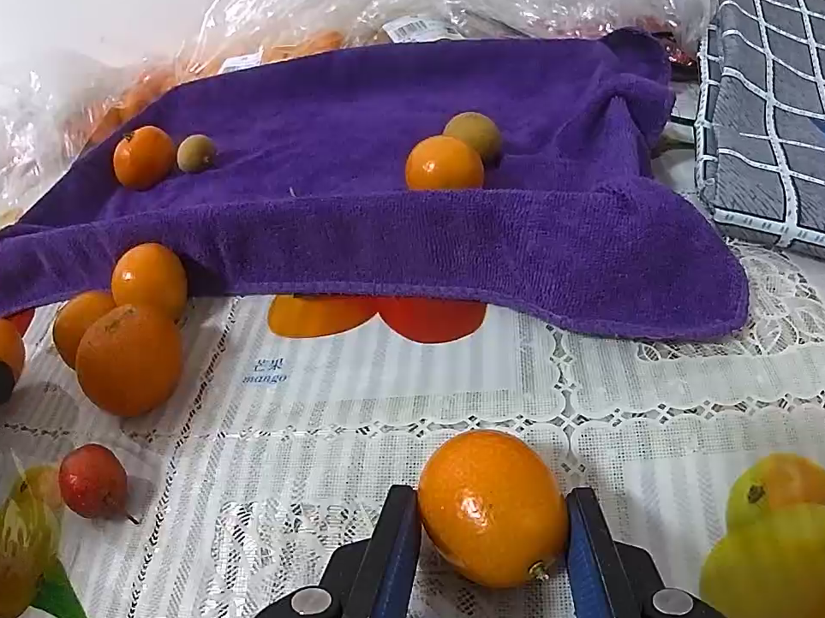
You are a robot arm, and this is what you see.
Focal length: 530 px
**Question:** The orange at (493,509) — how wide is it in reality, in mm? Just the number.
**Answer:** 28

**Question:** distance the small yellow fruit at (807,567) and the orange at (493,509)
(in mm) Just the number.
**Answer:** 83

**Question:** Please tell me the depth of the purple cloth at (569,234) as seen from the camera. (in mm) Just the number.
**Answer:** 152

